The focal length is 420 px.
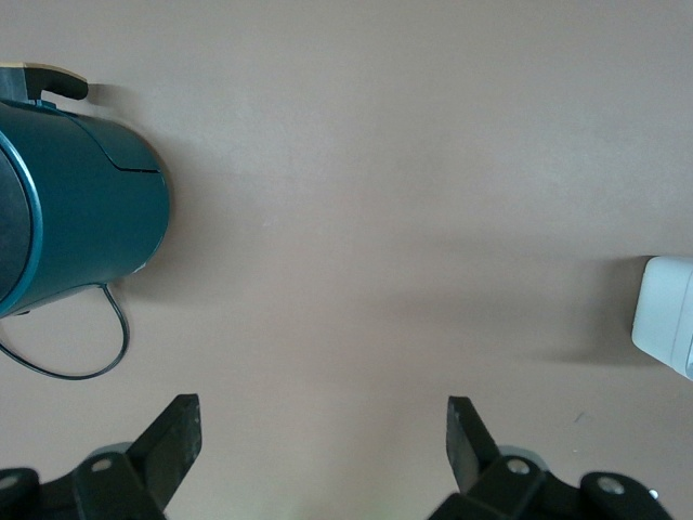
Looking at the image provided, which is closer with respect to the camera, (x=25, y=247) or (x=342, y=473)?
(x=25, y=247)

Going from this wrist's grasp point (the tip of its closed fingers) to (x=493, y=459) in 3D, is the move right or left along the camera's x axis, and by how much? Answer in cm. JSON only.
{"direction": "right", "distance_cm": 4.9}

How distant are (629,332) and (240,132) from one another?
643mm

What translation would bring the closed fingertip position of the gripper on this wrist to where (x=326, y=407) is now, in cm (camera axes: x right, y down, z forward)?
(-2.6, 16.2, 49.2)

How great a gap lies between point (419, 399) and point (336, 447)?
0.510ft

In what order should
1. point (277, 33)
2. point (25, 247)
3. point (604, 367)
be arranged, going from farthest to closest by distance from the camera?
point (604, 367), point (277, 33), point (25, 247)

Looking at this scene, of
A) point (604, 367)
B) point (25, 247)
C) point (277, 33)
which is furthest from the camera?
point (604, 367)

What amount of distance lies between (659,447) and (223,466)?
2.287ft

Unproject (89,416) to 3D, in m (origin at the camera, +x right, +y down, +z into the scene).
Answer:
(-0.418, 0.244, 0.667)

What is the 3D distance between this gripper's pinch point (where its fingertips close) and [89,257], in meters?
0.395

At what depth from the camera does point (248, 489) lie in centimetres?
68.4

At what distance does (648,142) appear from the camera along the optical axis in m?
0.580

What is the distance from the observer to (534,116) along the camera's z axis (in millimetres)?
577

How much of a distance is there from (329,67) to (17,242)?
41.8 cm

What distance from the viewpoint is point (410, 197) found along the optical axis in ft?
1.966

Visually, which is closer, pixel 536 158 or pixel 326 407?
pixel 536 158

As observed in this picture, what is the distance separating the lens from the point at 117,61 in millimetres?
575

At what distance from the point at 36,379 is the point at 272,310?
1.305 ft

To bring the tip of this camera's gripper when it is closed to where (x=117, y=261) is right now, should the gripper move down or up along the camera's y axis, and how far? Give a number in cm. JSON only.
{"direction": "up", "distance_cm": 6.6}

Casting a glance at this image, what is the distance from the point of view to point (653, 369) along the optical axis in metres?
0.636

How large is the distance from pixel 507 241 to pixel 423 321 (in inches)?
6.63

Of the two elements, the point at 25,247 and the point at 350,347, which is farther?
the point at 350,347

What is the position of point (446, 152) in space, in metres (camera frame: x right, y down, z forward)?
(0.136, -0.158, 0.588)

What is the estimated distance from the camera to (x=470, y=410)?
14.3 cm

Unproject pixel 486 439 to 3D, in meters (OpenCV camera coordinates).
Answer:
(0.039, 0.050, 0.119)

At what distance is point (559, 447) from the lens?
662mm

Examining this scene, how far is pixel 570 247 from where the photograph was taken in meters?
0.607
